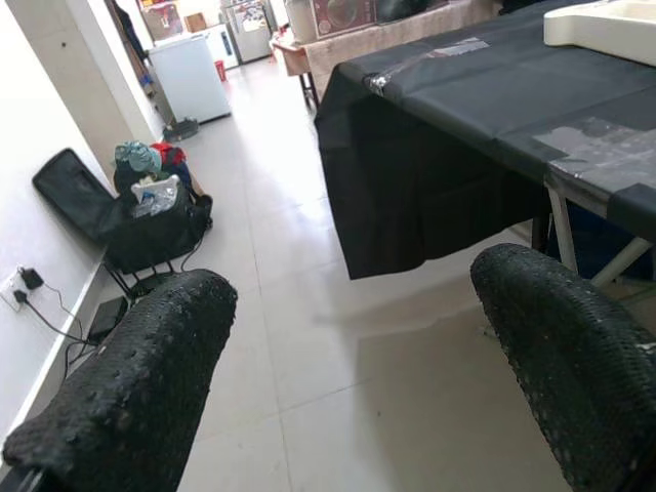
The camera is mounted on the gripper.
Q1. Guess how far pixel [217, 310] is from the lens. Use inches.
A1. 4 in

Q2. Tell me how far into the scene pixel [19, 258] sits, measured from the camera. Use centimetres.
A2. 123 cm

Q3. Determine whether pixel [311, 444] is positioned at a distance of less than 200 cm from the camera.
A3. yes

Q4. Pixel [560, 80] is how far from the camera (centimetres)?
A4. 40 cm

